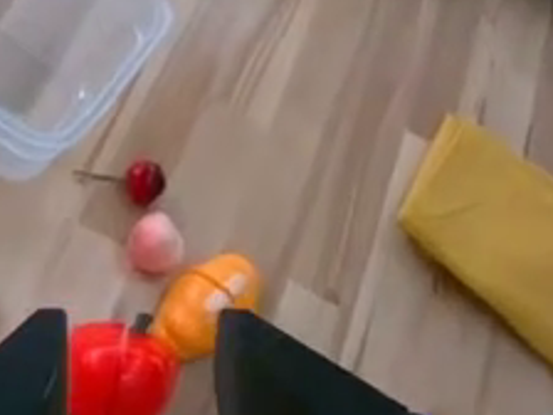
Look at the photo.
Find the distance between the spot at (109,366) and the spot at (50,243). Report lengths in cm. 9.0 centimeters
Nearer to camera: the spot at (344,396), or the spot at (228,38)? the spot at (344,396)
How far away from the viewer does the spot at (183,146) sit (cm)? 48.5 centimeters
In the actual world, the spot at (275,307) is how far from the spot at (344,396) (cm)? 39.1 centimeters
